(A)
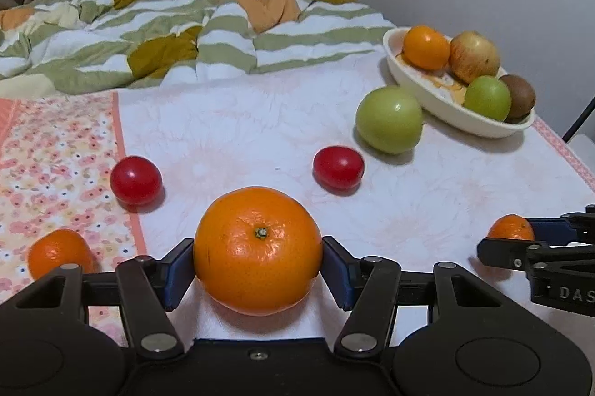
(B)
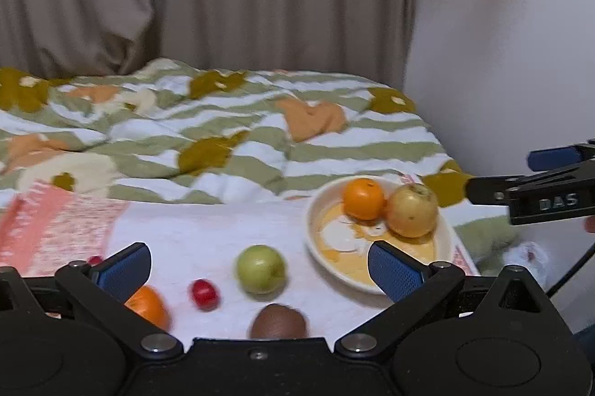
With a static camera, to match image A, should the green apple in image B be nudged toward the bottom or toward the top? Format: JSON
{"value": "toward the top"}
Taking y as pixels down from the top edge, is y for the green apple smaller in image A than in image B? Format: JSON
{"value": "yes"}
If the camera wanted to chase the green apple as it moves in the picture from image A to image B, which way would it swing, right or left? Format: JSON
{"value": "left"}
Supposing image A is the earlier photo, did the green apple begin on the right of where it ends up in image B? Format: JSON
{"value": "yes"}
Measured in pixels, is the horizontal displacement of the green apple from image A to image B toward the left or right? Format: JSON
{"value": "left"}
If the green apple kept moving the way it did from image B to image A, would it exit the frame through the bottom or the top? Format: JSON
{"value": "the top"}
